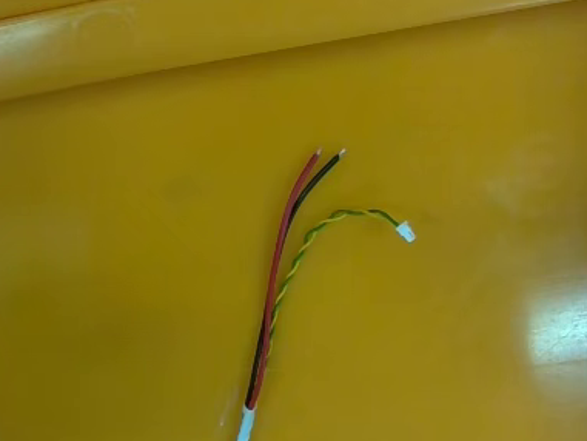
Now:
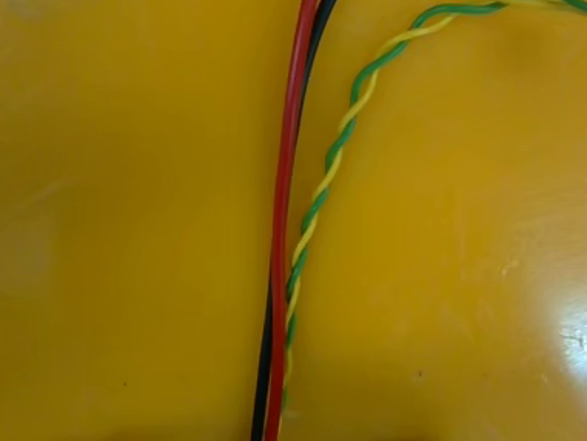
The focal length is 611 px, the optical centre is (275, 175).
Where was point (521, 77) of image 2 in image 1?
[376, 237]
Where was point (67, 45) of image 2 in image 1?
[188, 211]
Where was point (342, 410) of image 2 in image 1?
[293, 369]
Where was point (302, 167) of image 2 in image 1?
[282, 265]
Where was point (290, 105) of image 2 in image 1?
[279, 242]
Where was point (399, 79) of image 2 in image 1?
[325, 234]
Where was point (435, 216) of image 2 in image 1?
[338, 288]
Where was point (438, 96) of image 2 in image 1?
[341, 241]
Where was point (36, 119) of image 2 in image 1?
[171, 238]
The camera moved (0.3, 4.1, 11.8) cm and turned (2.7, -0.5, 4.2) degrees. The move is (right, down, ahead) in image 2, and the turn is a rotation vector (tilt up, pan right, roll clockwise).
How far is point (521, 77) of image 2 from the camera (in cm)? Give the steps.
Match in image 1: (376, 237)
Lens distortion: small
Without the rotation = (376, 237) rotated by (-2.7, 0.5, -4.2) degrees = (387, 259)
Disparity in y = 259 - 77 = 182 px
Pixels from centre = 259 - 175 = 84 px
Depth = (focal length * move down - pixels from centre * move ahead) / disparity = (611 * 4.1 - 84 * 11.8) / 182 = (2505.1 - 991.2) / 182 = 1513.9 / 182 = 8.3 cm
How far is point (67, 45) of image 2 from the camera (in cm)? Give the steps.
Match in image 1: (188, 211)
Lens distortion: small
Without the rotation = (188, 211) rotated by (-2.7, 0.5, -4.2) degrees = (197, 246)
Disparity in y = 246 - 45 = 201 px
Pixels from centre = 246 - 175 = 71 px
Depth = (focal length * move down - pixels from centre * move ahead) / disparity = (611 * 4.1 - 71 * 11.8) / 201 = (2505.1 - 837.8) / 201 = 1667.3 / 201 = 8.3 cm
